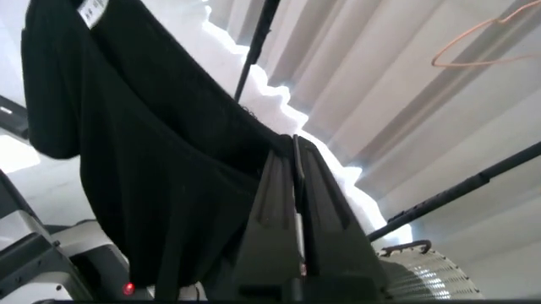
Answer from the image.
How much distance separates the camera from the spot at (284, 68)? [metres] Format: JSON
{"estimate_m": 1.478}
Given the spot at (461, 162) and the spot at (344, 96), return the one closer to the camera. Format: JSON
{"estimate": "spot at (461, 162)"}
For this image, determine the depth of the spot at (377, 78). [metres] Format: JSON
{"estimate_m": 1.107}
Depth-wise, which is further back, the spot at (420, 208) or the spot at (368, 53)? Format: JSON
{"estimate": "spot at (368, 53)"}
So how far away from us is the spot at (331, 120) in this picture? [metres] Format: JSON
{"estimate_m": 1.348}
